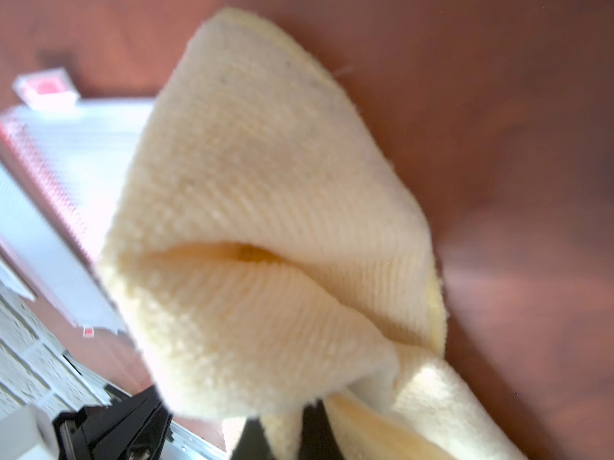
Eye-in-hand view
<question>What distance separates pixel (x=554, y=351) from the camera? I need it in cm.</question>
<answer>approximately 8.5 centimeters</answer>
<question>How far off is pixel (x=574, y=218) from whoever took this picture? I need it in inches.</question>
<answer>approximately 2.6 inches</answer>
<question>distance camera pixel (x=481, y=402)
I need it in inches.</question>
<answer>approximately 4.3 inches</answer>
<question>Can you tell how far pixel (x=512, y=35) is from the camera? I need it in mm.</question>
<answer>approximately 54 millimeters</answer>
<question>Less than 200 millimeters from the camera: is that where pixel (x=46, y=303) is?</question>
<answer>no</answer>
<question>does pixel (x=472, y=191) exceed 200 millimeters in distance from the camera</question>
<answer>no</answer>
